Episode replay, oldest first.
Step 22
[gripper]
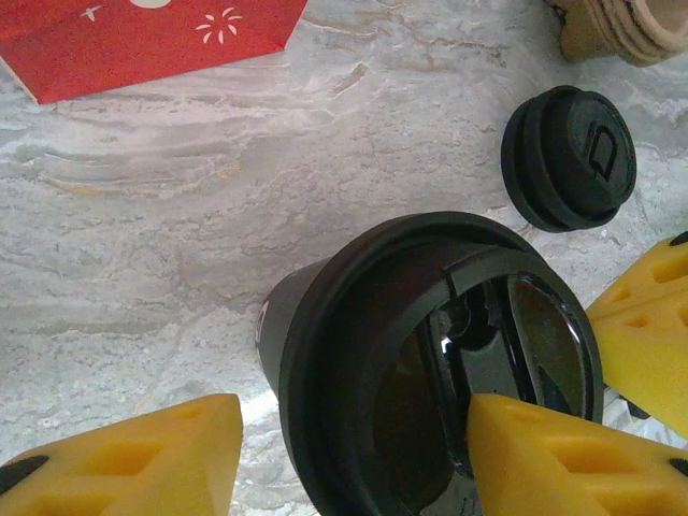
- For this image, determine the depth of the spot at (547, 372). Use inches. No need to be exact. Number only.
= 4
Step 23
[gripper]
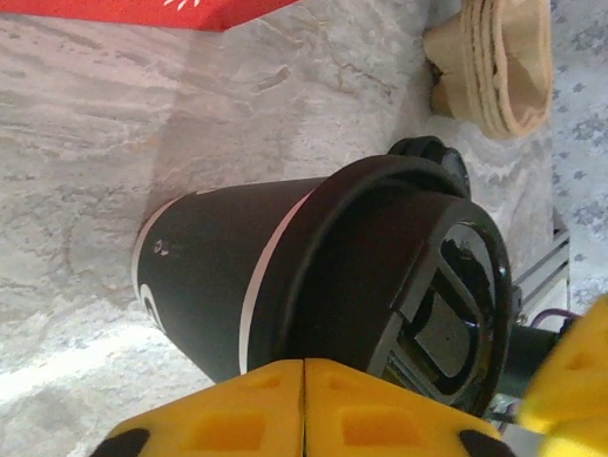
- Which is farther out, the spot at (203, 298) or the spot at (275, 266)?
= spot at (203, 298)
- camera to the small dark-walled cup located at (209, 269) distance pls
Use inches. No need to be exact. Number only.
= 5
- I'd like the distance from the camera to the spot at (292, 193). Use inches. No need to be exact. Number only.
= 5
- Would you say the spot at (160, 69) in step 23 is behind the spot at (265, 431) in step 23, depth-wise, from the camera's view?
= Yes
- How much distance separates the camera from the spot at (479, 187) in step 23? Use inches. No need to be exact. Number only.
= 17
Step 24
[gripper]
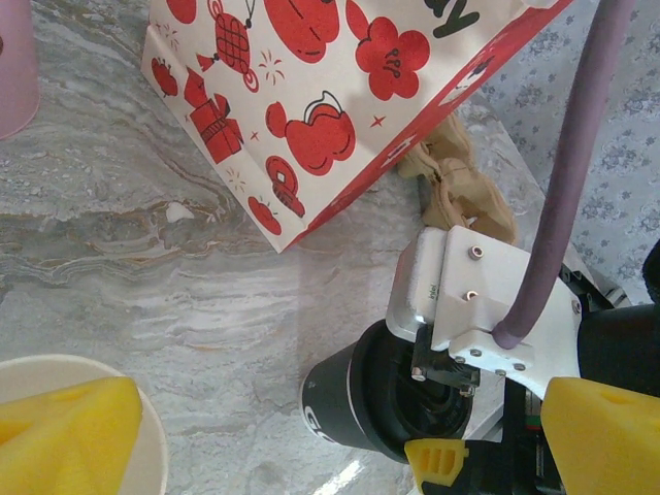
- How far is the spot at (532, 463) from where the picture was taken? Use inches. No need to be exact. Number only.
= 6
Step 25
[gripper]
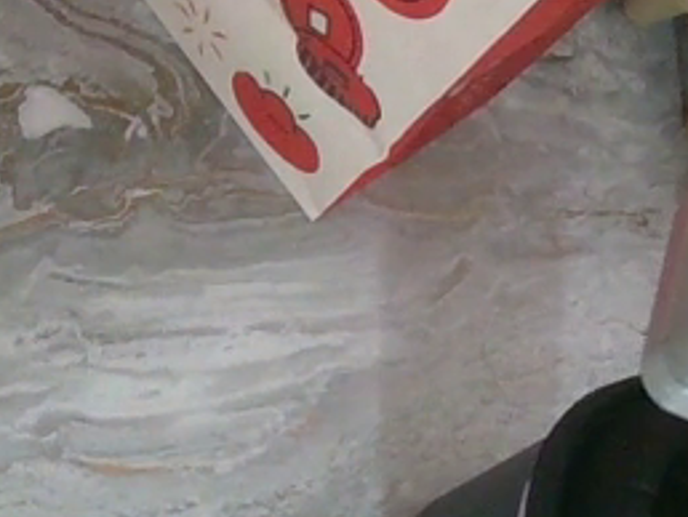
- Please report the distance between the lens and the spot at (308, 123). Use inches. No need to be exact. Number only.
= 13
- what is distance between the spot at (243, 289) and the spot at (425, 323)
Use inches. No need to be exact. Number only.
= 3
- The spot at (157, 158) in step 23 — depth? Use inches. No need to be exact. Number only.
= 7
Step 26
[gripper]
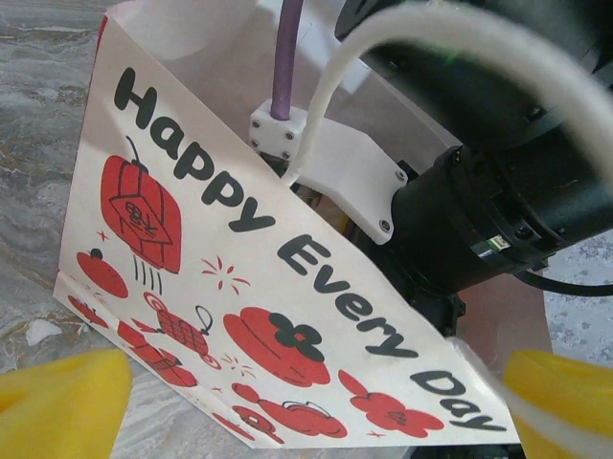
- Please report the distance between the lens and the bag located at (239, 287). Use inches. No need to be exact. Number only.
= 6
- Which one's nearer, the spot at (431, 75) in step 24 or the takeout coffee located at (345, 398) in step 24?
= spot at (431, 75) in step 24
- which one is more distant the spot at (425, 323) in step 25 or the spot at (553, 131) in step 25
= spot at (553, 131) in step 25
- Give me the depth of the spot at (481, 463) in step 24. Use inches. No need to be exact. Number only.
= 6
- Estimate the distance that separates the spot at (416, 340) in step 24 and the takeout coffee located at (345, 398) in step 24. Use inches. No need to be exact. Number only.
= 4
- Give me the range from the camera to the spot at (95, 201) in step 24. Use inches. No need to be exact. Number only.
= 12
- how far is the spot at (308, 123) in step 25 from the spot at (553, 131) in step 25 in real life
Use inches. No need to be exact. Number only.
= 5
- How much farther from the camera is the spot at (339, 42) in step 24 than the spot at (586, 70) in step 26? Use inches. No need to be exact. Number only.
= 5
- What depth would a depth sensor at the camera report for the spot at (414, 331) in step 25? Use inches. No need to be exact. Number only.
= 15
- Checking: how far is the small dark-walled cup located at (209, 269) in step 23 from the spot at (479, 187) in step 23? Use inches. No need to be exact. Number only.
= 14
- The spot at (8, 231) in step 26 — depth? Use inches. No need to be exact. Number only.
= 12
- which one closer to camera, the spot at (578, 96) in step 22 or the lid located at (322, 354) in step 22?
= lid located at (322, 354) in step 22
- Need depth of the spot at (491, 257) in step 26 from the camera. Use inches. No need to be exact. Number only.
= 6
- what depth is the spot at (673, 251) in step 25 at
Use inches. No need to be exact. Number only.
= 7
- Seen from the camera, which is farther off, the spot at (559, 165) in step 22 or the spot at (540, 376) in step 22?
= spot at (559, 165) in step 22
